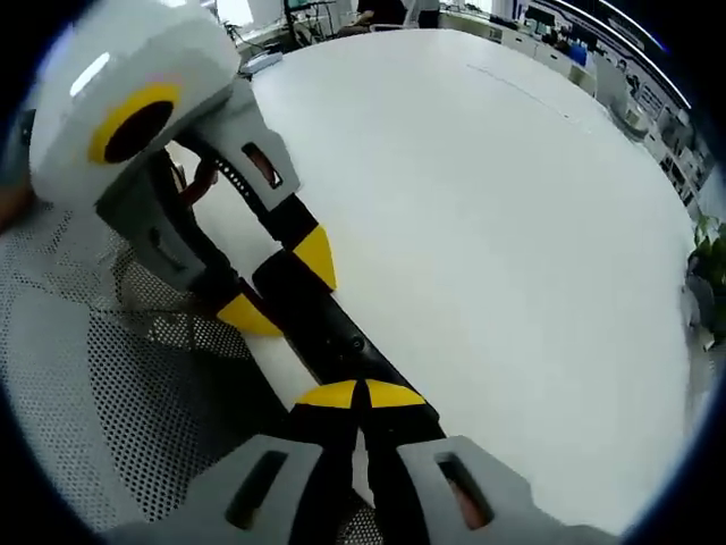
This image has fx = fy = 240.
Order the spot at (268, 460) and the spot at (252, 335) by distance to the camera: which is closest?
Options: the spot at (268, 460) | the spot at (252, 335)
the spot at (268, 460)
Order the spot at (334, 385) and the spot at (445, 149) by distance to the camera: which is closest?
Options: the spot at (445, 149) | the spot at (334, 385)
the spot at (334, 385)
Order the spot at (464, 394) and the spot at (415, 173) by distance to the camera: which is closest?
Options: the spot at (415, 173) | the spot at (464, 394)
the spot at (464, 394)
Now find how far the spot at (415, 173) is from the spot at (268, 460).
Options: 11.0 centimetres | 5.5 centimetres | 22.0 centimetres
22.0 centimetres
Camera-to-spot at (357, 274) range?
Options: 62.5 centimetres | 121.7 centimetres | 16.5 centimetres | 32.2 centimetres
16.5 centimetres
How far is the spot at (445, 149) to the spot at (334, 385)?
Options: 45.5 centimetres | 89.9 centimetres | 177.9 centimetres | 23.0 centimetres
23.0 centimetres
Calculate the distance from the spot at (357, 274) to the spot at (464, 394).
Options: 10.8 centimetres | 41.8 centimetres | 5.5 centimetres | 21.3 centimetres
10.8 centimetres
